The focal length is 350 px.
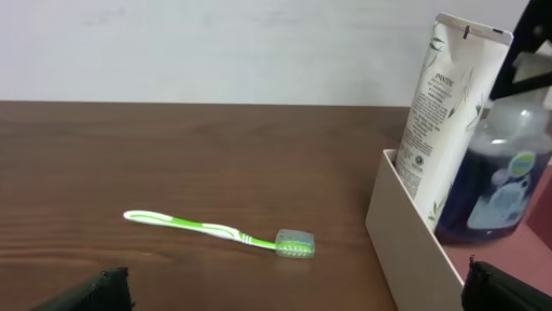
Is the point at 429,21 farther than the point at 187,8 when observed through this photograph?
Yes

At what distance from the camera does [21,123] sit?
1.687 feet

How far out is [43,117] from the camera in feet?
1.75

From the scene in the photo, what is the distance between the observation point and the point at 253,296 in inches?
11.24

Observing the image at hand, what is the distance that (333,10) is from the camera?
546 mm

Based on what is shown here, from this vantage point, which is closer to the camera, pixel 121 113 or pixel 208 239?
pixel 208 239

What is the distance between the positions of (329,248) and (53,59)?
0.51m

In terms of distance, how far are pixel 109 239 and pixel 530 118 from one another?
1.233 ft

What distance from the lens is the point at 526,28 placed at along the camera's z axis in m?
0.24

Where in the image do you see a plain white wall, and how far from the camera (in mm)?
(212,28), 546 mm

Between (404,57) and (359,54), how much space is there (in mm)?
83

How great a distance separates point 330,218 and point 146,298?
19.2 centimetres

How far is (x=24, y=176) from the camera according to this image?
407mm

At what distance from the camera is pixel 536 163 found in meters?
0.27

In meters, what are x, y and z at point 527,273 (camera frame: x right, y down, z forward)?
(0.237, 0.111, 0.316)

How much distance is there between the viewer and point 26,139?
0.48 meters

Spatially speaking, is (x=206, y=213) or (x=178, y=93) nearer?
(x=206, y=213)

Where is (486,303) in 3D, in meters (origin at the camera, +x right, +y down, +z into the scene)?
(0.048, 0.034, 0.077)
